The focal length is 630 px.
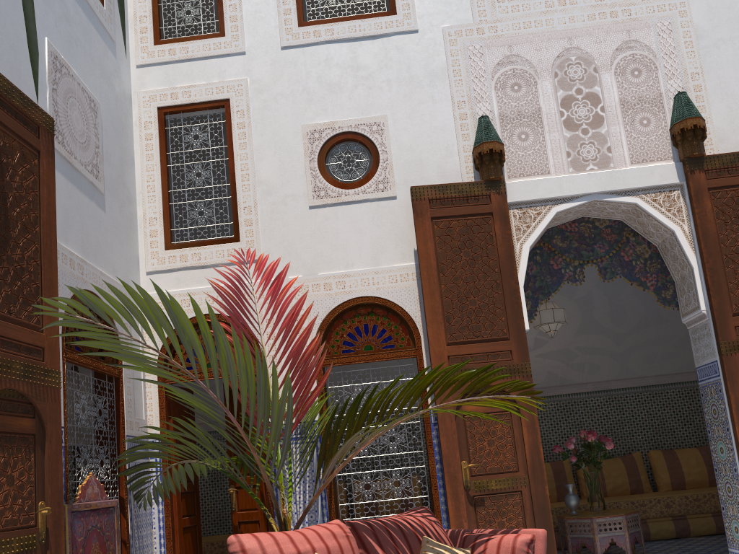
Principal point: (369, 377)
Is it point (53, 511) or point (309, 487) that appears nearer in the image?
point (53, 511)

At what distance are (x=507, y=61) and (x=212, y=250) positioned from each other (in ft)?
7.27

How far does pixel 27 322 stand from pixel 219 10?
282 centimetres

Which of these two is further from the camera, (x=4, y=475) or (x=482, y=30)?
(x=482, y=30)

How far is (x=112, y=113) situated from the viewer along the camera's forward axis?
3.77 m

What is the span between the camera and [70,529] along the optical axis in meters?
2.61

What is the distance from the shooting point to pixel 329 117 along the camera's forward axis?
4021 mm

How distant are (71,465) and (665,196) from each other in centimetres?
556

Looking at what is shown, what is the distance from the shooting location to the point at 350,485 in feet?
19.5

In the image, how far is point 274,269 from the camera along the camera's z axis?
321 cm

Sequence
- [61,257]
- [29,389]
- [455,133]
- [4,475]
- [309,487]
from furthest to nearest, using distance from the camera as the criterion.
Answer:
1. [455,133]
2. [309,487]
3. [61,257]
4. [29,389]
5. [4,475]

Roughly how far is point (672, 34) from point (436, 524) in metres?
3.43

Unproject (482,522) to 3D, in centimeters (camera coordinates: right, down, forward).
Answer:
(63, 81, 352)

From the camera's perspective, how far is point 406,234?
3.88 metres

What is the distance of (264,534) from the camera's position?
236 cm

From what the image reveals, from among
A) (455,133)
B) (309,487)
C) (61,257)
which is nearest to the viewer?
(61,257)

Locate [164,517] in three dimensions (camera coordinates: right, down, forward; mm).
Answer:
(-1200, 823, 3695)

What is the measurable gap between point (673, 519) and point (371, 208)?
3509 mm

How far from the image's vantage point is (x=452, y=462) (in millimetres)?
3550

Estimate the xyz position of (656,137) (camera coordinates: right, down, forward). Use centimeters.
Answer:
(176, -147, 389)

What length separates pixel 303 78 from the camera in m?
4.07

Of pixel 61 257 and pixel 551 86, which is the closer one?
pixel 61 257

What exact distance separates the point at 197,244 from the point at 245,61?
1.27 metres
